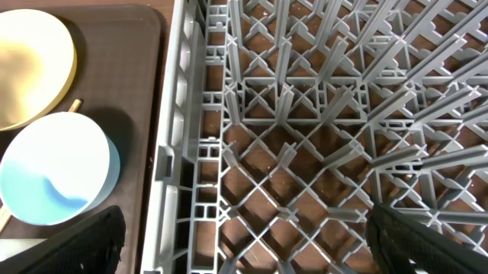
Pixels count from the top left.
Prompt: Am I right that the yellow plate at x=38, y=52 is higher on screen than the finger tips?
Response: yes

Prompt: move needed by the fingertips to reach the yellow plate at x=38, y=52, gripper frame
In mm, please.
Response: left: 291 mm, up: 34 mm and forward: 292 mm

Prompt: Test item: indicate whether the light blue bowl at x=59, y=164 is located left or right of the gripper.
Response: left

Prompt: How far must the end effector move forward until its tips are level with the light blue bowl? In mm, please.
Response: 183 mm

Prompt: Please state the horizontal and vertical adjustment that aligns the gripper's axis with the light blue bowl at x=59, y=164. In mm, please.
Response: left: 222 mm and down: 84 mm

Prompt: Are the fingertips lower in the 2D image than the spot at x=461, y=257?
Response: no

